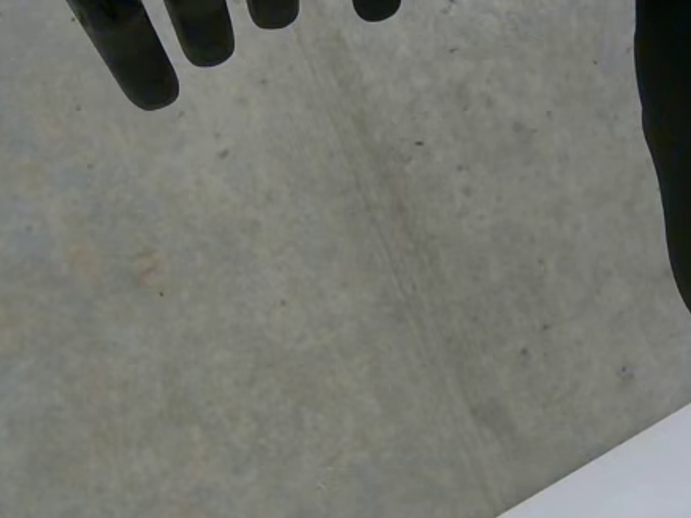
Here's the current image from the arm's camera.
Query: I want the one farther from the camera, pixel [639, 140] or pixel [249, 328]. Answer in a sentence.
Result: Out of pixel [639, 140] and pixel [249, 328], the one further from the camera is pixel [639, 140].
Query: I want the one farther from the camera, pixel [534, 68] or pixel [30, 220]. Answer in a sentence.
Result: Out of pixel [534, 68] and pixel [30, 220], the one further from the camera is pixel [534, 68].
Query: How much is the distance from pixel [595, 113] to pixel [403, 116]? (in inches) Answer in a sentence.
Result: A straight line from pixel [595, 113] to pixel [403, 116] would be 10.0 in long.
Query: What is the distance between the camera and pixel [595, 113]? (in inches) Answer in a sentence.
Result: Along the camera's viewing axis, pixel [595, 113] is 30.0 in out.
